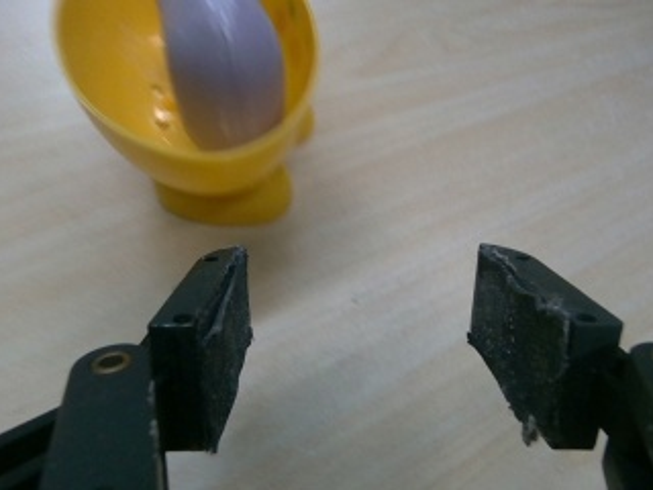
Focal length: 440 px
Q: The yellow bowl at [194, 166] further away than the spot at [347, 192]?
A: No.
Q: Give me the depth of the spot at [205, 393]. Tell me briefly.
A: Seen from the camera, the spot at [205, 393] lies at a depth of 7.0 centimetres.
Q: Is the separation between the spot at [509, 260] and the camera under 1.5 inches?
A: No.
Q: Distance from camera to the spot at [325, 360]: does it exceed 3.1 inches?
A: Yes.
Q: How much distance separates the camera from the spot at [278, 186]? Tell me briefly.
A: From the lens, the spot at [278, 186] is about 15.3 centimetres away.
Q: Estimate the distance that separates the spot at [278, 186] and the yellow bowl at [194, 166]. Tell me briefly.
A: Between the spot at [278, 186] and the yellow bowl at [194, 166], the distance is 5.0 centimetres.
